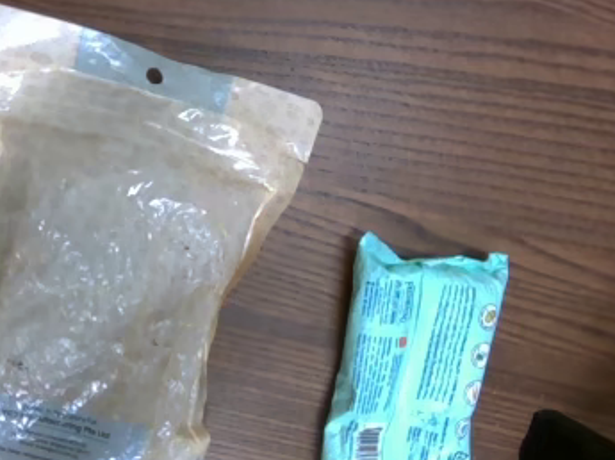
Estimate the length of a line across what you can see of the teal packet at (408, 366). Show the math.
Real span ≈ 6.9 cm
Edges: (343, 355), (480, 380)
Apparent span = √((480 - 343)² + (380 - 355)²) = 139 px
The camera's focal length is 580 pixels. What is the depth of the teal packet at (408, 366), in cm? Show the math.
Depth = focal length · real span / apparent span = 580 · 6.9 / 139 = 28.8 cm
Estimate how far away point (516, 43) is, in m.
0.300
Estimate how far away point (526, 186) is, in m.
0.307
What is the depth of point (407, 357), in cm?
27.9
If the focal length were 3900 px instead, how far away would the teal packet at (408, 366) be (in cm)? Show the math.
Depth = focal length · real span / apparent span = 3900 · 6.9 / 139 = 193.6 cm
